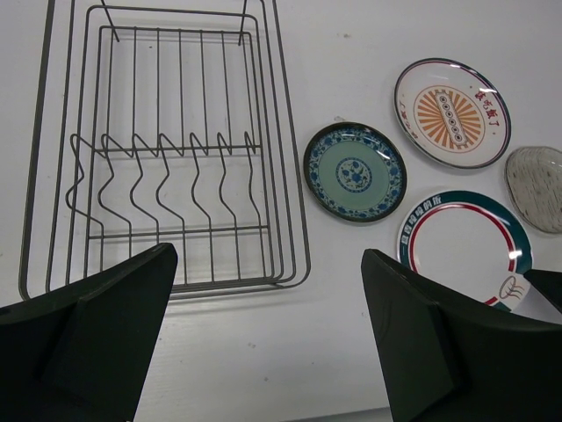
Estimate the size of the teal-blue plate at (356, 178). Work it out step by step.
Actual size ≈ 15.0 cm
Opposite edges: (324, 128), (386, 215)
Apparent size = √((386 − 324)² + (215 − 128)²) = 107 px
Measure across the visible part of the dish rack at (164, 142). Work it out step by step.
Actual size ≈ 33.9 cm
Opposite edges: (32, 149), (296, 149)
Apparent size = 296 − 32 = 264 px
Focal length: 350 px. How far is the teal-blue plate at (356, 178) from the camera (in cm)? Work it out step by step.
Depth = focal length × actual size ÷ apparent size = 350 × 15.0 ÷ 107 = 49.1 cm
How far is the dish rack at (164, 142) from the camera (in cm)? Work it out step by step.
Depth = focal length × actual size ÷ apparent size = 350 × 33.9 ÷ 264 = 44.9 cm
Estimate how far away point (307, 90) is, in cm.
52.5
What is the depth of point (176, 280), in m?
0.41
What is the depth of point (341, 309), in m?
0.43
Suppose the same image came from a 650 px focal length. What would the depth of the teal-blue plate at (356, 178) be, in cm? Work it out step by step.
Depth = focal length × actual size ÷ apparent size = 650 × 15.0 ÷ 107 = 91.1 cm
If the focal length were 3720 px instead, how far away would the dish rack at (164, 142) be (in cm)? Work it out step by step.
Depth = focal length × actual size ÷ apparent size = 3720 × 33.9 ÷ 264 = 477.7 cm
